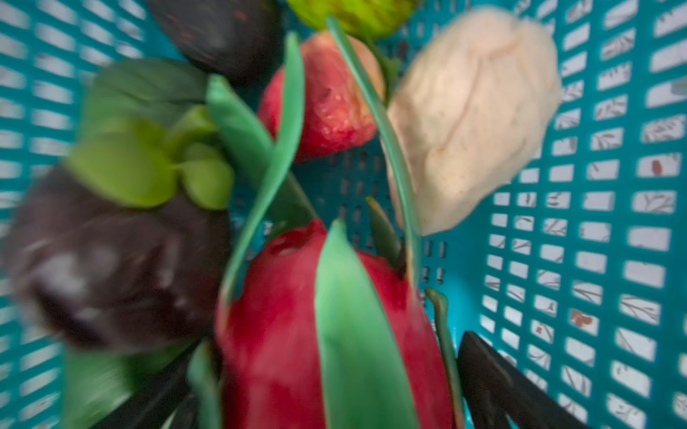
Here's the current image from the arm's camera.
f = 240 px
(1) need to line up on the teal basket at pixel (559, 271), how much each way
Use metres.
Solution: 0.091 m right, 0.021 m up
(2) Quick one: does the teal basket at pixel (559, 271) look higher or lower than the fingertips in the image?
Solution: higher
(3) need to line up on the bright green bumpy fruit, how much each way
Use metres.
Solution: 0.015 m right, 0.108 m up
